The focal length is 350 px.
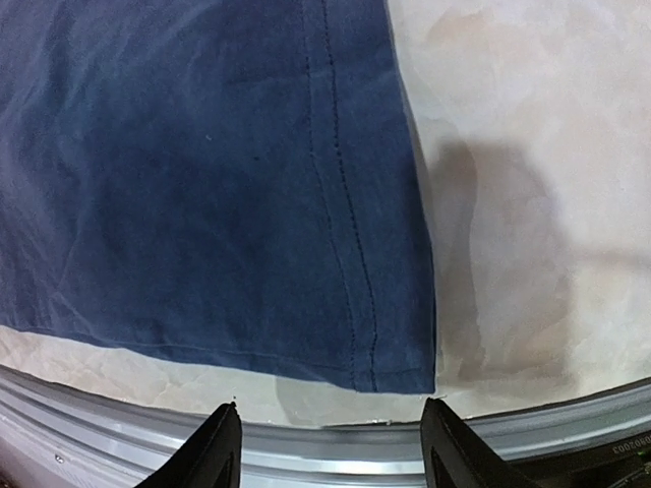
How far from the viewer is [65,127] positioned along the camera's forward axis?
0.11 meters

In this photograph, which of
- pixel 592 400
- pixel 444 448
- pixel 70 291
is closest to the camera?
pixel 444 448

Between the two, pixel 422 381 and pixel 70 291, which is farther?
pixel 70 291

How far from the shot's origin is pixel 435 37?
7.9 cm

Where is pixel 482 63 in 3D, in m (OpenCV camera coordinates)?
(0.042, -0.048, 0.078)

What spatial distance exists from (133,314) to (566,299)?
0.15 m

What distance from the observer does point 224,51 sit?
8.9cm

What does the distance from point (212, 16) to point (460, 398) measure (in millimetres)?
149

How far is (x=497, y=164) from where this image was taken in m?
0.09

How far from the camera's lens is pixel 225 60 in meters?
0.09

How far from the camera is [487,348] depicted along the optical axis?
0.10 meters

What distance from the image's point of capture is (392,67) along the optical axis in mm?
82

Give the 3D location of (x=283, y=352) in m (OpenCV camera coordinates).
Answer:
(-0.015, 0.036, 0.111)

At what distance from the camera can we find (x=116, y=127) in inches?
4.04

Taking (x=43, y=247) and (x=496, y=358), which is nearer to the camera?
(x=496, y=358)

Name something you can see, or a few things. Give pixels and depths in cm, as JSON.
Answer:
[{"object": "dress", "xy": [203, 183], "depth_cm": 10.1}]

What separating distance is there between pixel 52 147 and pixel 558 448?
0.822 feet

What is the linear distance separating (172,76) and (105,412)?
18.3cm
